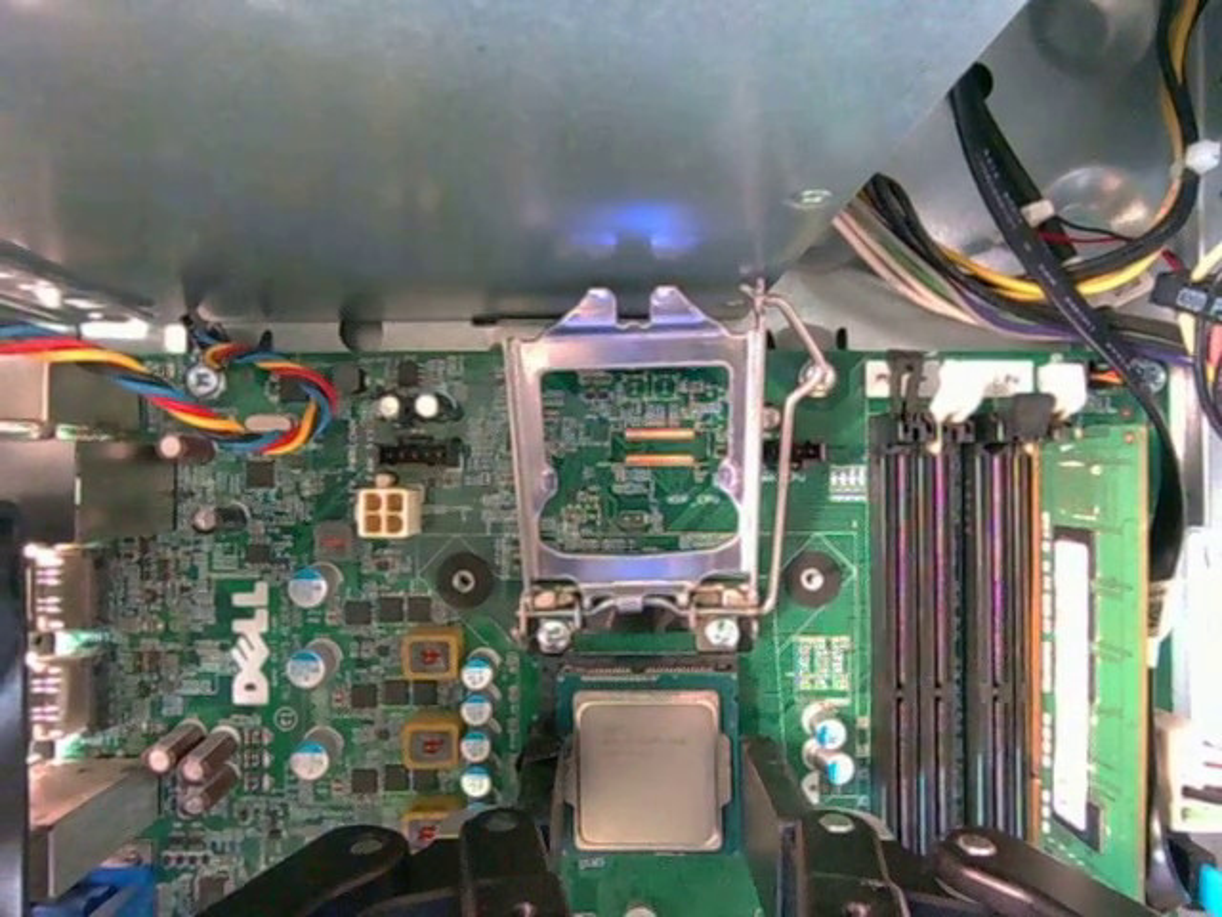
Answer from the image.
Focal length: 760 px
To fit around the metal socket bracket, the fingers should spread 48mm.
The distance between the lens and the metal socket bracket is 141mm.
